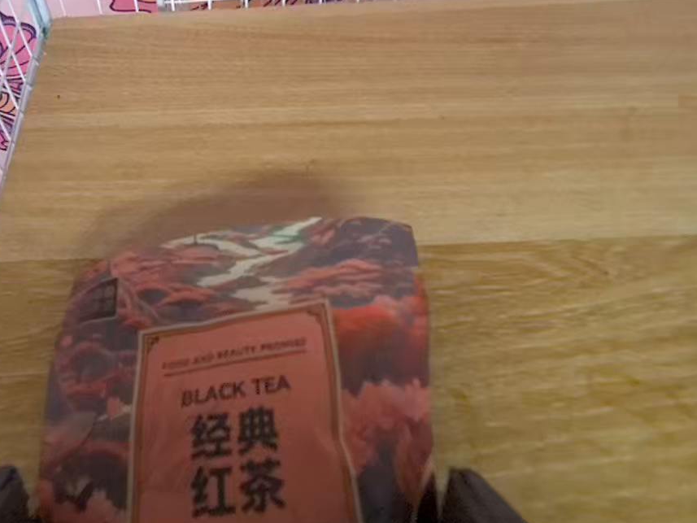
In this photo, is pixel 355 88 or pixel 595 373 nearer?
pixel 595 373

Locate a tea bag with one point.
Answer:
(243, 388)

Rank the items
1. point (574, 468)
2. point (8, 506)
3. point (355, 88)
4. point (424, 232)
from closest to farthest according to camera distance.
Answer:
1. point (8, 506)
2. point (574, 468)
3. point (424, 232)
4. point (355, 88)

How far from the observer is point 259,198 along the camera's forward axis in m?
0.13

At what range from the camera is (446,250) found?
13.1 centimetres

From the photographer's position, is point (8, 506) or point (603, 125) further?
point (603, 125)

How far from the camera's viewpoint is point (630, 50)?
17.8 cm

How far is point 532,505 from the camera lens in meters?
0.11

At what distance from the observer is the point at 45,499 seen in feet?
0.26

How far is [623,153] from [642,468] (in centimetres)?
7.5

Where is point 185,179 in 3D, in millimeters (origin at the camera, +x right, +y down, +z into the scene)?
(-42, -19, 132)

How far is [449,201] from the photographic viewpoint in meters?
0.14

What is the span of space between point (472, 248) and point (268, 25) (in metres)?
0.09

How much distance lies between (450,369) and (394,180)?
0.151 ft

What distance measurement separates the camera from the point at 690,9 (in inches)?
7.57

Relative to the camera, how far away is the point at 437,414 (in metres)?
0.11

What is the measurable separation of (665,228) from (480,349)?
2.22 inches

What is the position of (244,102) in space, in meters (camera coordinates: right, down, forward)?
(-0.030, -0.042, 0.149)
